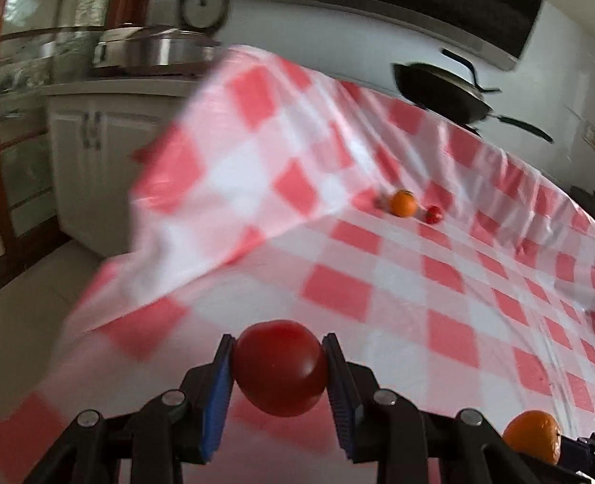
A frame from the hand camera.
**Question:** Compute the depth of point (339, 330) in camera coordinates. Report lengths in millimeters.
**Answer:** 205

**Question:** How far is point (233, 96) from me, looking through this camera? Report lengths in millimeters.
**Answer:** 215

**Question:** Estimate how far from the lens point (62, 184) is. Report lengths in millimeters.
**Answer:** 939

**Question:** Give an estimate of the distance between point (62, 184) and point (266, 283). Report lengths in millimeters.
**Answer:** 1243

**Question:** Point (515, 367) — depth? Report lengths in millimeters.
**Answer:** 206

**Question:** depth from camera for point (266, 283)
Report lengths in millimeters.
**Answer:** 229

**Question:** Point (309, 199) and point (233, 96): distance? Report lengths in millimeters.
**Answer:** 149

